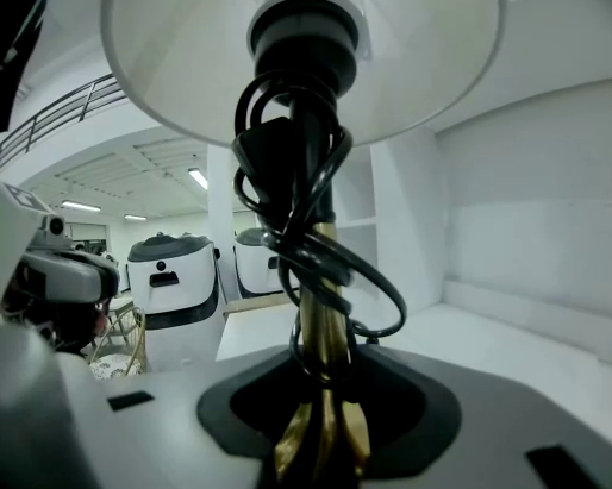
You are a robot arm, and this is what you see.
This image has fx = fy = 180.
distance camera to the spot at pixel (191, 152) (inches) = 101.8
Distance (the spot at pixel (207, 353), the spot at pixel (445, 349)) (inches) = 46.5
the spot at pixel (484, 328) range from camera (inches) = 9.8
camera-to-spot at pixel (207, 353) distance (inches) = 36.1
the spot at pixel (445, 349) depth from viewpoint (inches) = 9.5
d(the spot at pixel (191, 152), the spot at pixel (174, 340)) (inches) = 114.8
